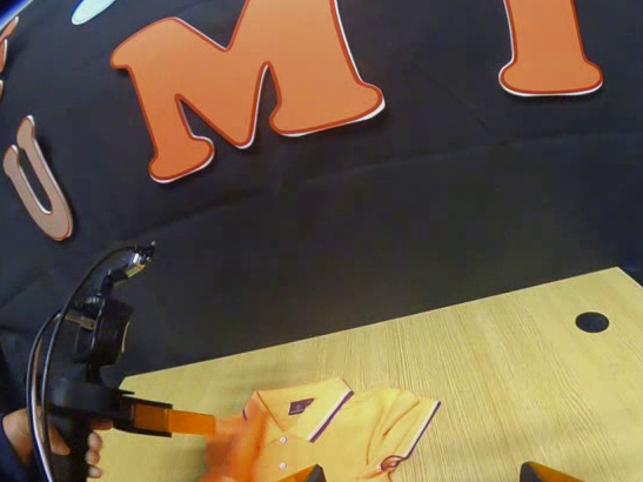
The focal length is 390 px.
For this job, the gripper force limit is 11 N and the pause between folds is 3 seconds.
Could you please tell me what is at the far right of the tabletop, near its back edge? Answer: A round black spot, possibly a hole cover
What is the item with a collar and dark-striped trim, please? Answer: An orange polo shirt
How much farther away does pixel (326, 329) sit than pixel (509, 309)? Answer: 10.4 centimeters
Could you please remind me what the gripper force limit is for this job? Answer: The gripper force limit is 11 N.
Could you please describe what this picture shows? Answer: A shirt lies on a light wooden table in front of a dark backdrop with large letters, while a hand-held gripper with orange fingers reaches in from the left.
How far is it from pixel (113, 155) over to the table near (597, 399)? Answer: 78.9 centimeters
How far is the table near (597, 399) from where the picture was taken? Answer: 31.6 centimeters
